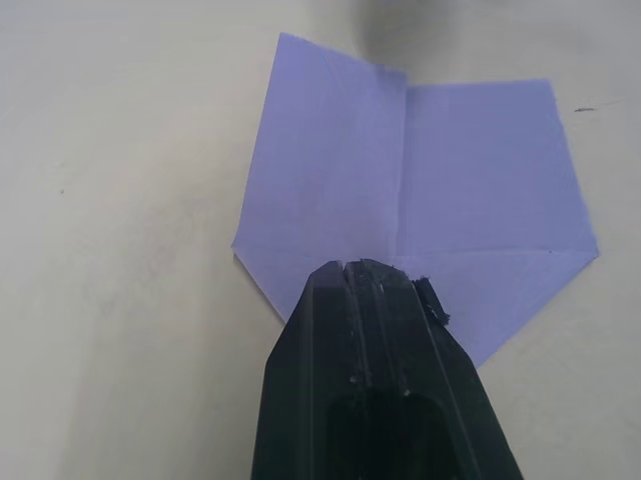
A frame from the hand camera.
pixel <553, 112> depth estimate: 0.127 m
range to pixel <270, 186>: 0.120 m
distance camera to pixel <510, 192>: 0.111 m
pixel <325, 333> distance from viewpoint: 0.063 m
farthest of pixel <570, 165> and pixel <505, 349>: pixel <570, 165>
